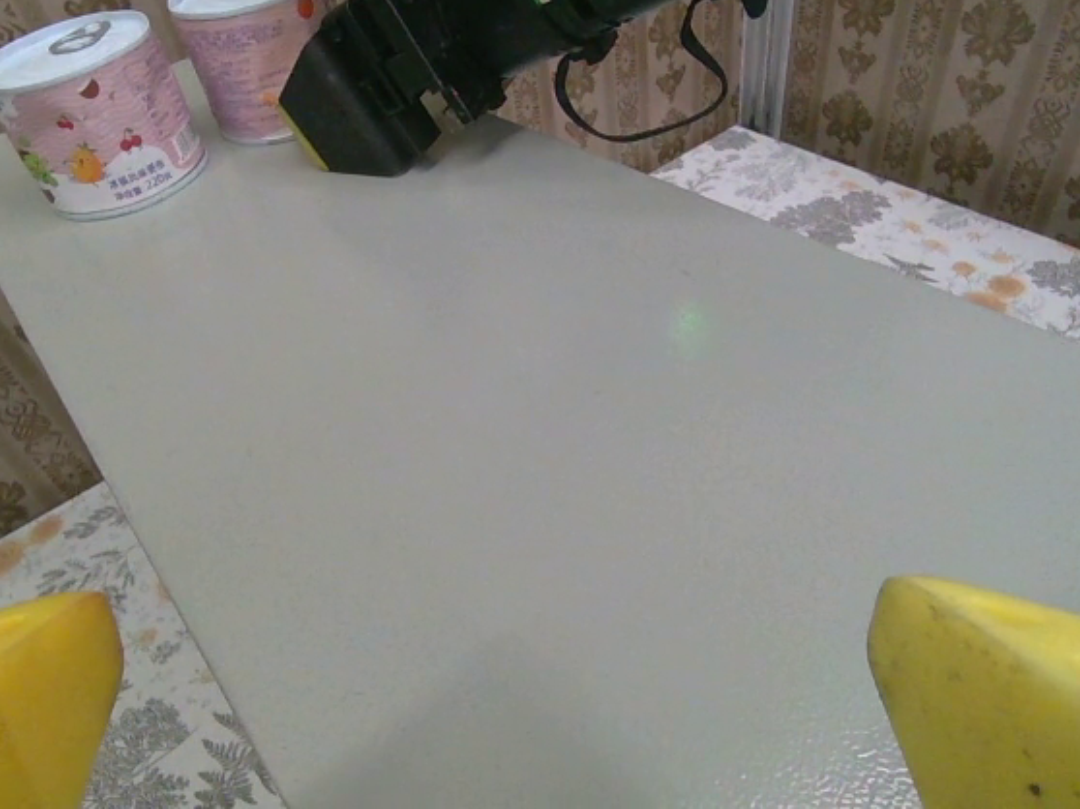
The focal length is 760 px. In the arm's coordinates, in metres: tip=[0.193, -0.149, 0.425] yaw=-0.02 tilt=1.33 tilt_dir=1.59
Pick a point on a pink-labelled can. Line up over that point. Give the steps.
Pink-labelled can: at (82, 93)
Where the gripper would land: (548, 804)
Error right in the picture ≈ -0.161 m
Error up in the picture ≈ 0.239 m
Picture right, in the arm's axes = (cos(yaw), sin(yaw)) = (cos(-0.02), sin(-0.02)) = (1.000, -0.020)
Picture up, in the arm's axes = (-sin(yaw), cos(yaw)) = (0.020, 1.000)
Move = error right · picture right + error up · picture up = -0.161 · (1.000, -0.020) + 0.239 · (0.020, 1.000) = (-0.156, 0.242) m
Target = tip + move = (0.193, -0.149) + (-0.156, 0.242) = (0.037, 0.093) m
Length of the move = √((-0.156)² + 0.242²) = 0.288 m
Lined up before moving (within 0.02 m)? 0.288 ≥ 0.02, so no
